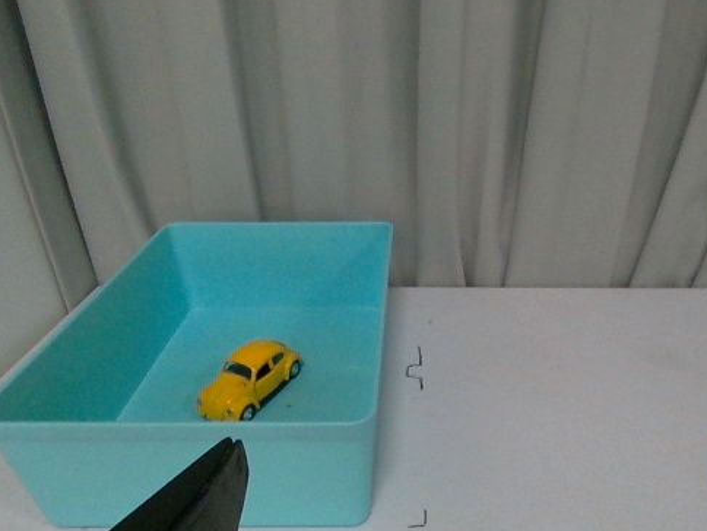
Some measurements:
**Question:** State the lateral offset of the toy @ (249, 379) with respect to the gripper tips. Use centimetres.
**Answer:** Left by 14.1 centimetres.

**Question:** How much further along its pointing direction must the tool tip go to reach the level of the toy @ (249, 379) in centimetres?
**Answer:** 29.3 centimetres.

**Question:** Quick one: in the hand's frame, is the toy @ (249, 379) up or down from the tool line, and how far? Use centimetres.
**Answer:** Down by 19.8 centimetres.

